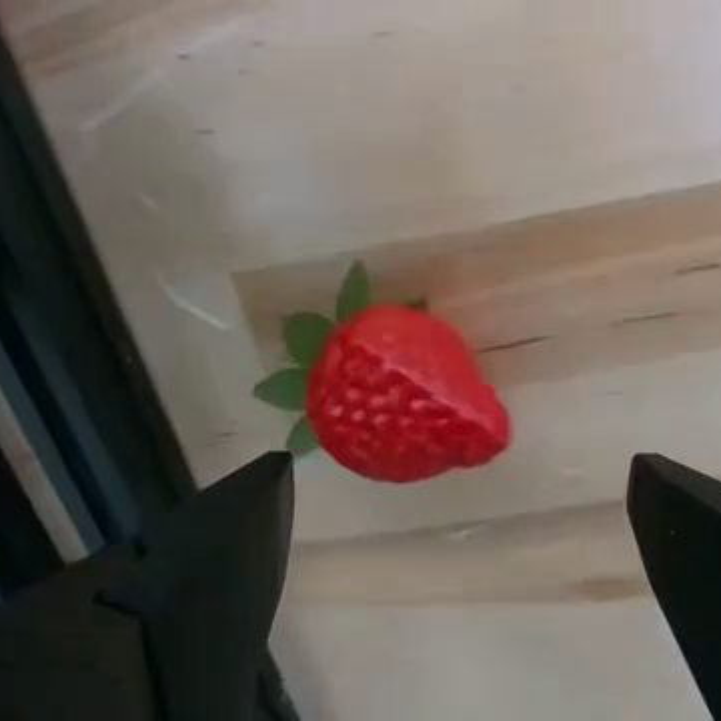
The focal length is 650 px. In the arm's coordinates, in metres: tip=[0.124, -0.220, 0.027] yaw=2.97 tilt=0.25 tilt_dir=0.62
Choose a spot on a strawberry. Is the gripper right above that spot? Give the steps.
Strawberry: pixel (405, 411)
Spot straight below the gripper: (465, 471)
Gap right in the image ≈ -0.010 m
Gap up in the image ≈ 0.010 m
Image right, in the arm's axes = (cos(yaw), sin(yaw)) = (cos(2.97), sin(2.97)) = (-0.985, 0.171)
Image up, in the arm's axes = (-sin(yaw), cos(yaw)) = (-0.171, -0.985)
Move = gap right × image right + gap up × image up = -0.010 × (-0.985, 0.171) + 0.010 × (-0.171, -0.985) = (0.008, -0.012) m
New position = tip + move = (0.124, -0.220) + (0.008, -0.012) = (0.132, -0.232) m
Distance to move = √(0.008² + (-0.012)²) = 0.014 m
Lined up (within 0.02 m)? 0.014 < 0.02, so yes
